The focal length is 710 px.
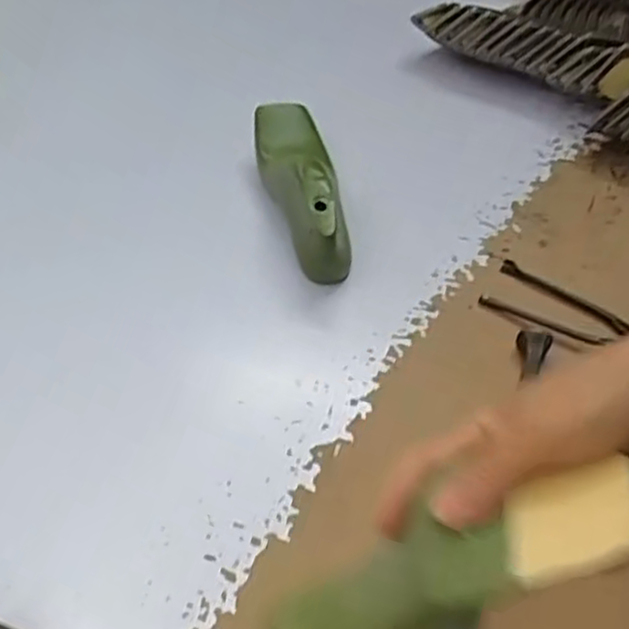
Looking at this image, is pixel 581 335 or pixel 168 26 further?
pixel 168 26

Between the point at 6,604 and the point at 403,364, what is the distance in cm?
36.2

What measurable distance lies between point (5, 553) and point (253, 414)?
21.6cm

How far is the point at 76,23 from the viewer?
3.835 feet

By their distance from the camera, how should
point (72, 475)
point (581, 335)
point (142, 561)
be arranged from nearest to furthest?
point (142, 561)
point (72, 475)
point (581, 335)

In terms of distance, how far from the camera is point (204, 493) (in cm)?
53.3

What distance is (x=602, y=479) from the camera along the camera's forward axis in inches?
11.78

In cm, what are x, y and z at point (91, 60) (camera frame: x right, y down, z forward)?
(-36.5, -41.1, 117.8)

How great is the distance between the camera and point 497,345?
0.62 m

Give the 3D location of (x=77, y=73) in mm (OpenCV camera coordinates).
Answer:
(-386, -387, 1167)

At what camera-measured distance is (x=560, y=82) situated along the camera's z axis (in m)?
0.81

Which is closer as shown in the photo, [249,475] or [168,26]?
[249,475]

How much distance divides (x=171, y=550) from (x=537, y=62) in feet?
2.08

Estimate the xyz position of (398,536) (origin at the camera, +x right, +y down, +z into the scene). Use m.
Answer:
(0.040, 0.107, 0.335)

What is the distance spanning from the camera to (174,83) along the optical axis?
121.7cm

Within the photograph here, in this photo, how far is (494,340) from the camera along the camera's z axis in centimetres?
62.9

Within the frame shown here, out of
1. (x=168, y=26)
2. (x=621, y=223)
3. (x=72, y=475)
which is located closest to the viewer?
(x=72, y=475)

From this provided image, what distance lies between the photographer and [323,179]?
63.9 cm

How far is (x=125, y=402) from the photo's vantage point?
0.60 metres

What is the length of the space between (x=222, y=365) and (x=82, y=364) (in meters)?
0.13

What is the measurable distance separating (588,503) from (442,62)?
0.72 meters

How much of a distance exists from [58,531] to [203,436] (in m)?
0.13

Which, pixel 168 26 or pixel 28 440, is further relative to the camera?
pixel 168 26
